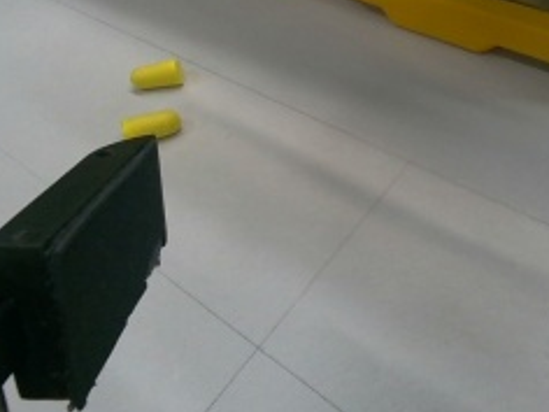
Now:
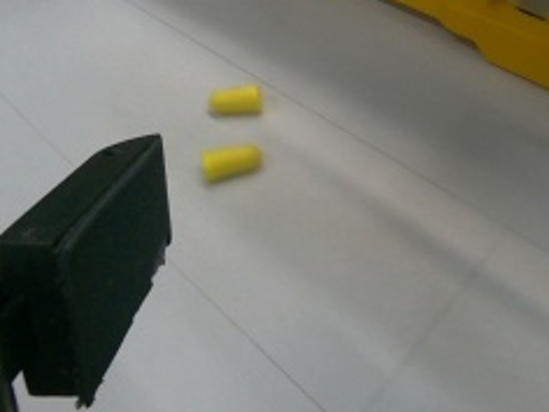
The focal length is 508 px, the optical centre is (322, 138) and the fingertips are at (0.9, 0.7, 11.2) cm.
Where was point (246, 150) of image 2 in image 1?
[166, 118]
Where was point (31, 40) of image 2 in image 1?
out of view
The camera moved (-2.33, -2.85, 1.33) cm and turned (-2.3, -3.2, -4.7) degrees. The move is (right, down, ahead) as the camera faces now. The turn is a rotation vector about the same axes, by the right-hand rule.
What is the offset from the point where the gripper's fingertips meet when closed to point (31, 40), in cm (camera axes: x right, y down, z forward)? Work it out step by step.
In image 1: out of view, so can't triangulate
Estimated depth ≈ 28.6 cm
Right of the camera ≈ -16.6 cm
Down from the camera ≈ -5.6 cm
From the fingertips = (right, down, depth) - fingertips = (-16.6, -5.6, 28.6) - (0.9, 0.7, 11.2) = (-17.5, -6.3, 17.4) cm
Between the fingers? no
